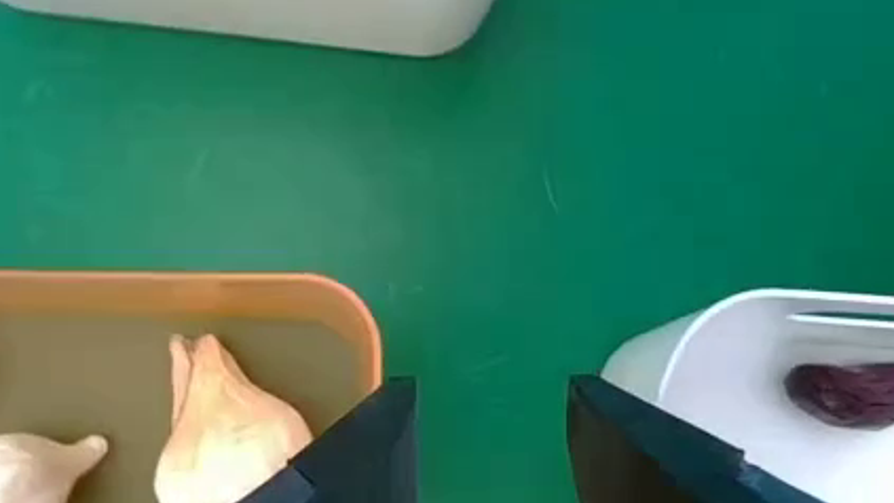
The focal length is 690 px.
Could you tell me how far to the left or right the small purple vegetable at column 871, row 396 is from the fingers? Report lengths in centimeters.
For the small purple vegetable at column 871, row 396: 12.2 cm to the right.
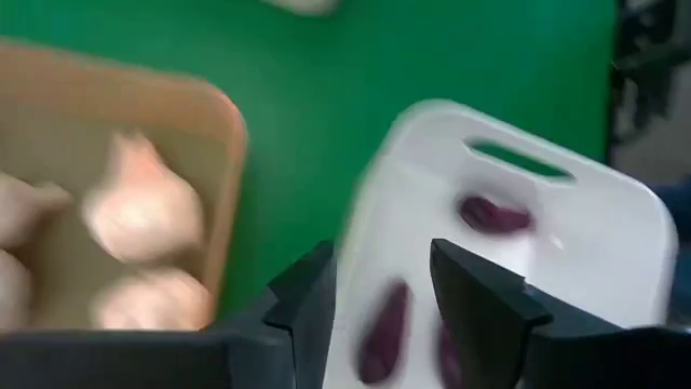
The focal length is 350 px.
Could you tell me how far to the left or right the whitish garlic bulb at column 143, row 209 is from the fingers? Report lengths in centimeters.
For the whitish garlic bulb at column 143, row 209: 10.1 cm to the left.
